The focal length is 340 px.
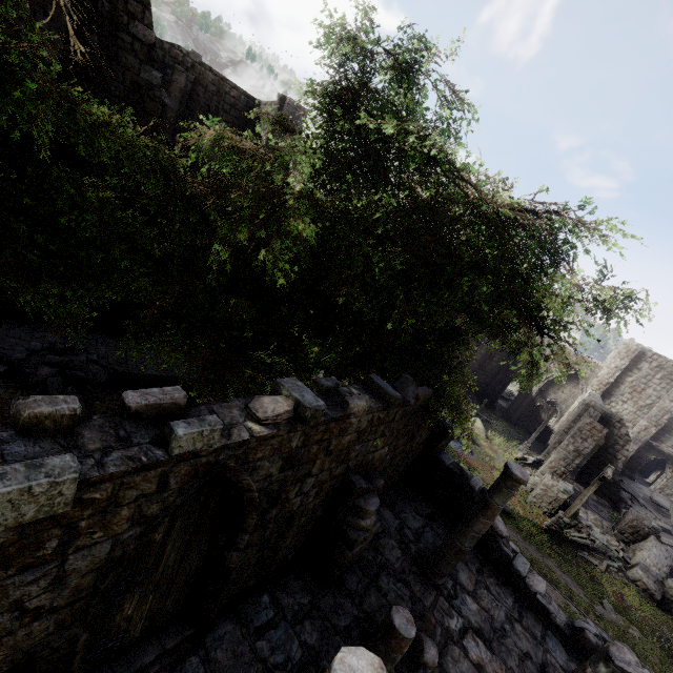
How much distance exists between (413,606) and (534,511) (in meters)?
14.9

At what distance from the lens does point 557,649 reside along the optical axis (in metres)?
9.13

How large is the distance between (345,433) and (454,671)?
20.5ft

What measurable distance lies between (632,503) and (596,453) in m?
4.31

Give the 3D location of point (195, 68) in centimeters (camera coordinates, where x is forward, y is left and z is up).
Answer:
(1927, 810, 1532)

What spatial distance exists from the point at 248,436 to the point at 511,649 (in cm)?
972

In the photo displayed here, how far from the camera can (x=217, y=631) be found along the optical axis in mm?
6027

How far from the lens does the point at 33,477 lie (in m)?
2.39

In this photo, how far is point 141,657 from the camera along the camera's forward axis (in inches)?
205

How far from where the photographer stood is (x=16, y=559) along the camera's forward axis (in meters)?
2.63

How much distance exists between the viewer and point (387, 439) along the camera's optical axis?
7777 millimetres

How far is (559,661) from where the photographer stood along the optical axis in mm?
8805

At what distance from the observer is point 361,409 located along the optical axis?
5.97 m

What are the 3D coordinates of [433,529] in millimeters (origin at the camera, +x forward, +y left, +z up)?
(10969, -3171, -6290)

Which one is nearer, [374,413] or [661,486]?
[374,413]

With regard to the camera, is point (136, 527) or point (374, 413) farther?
point (374, 413)

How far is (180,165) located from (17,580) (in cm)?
726

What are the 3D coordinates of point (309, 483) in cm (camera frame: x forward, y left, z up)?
(600, 48, -262)

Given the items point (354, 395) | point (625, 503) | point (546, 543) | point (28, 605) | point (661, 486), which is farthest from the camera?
point (661, 486)

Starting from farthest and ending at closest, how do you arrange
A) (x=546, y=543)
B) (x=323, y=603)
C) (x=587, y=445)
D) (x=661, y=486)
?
(x=661, y=486) → (x=587, y=445) → (x=546, y=543) → (x=323, y=603)

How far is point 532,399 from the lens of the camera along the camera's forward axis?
37094 millimetres

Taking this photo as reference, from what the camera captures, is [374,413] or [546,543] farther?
[546,543]

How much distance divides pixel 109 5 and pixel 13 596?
1510cm
